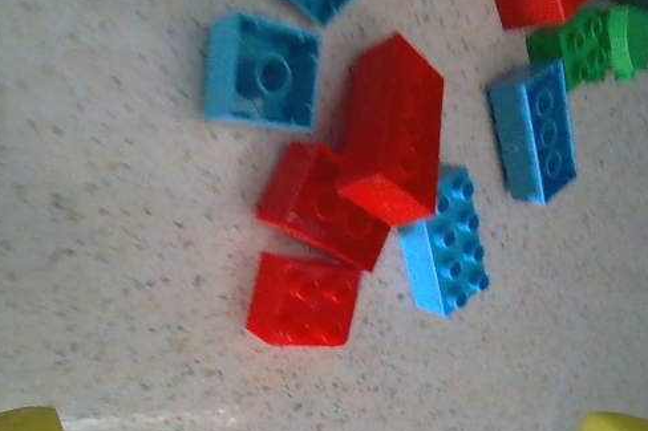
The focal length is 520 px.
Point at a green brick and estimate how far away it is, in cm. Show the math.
Position in the image: (590, 43)
Endpoints: (532, 62), (608, 41)
Apparent size = sqrt((608 - 532)**2 + (62 - 41)**2) = 79 px
Real size ~ 4.2 cm
Depth = focal length * real size / apparent size = 520 * 4.2 / 79 = 27.6 cm
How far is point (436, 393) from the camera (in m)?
0.278
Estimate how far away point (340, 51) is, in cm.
20.1
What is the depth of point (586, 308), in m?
0.356
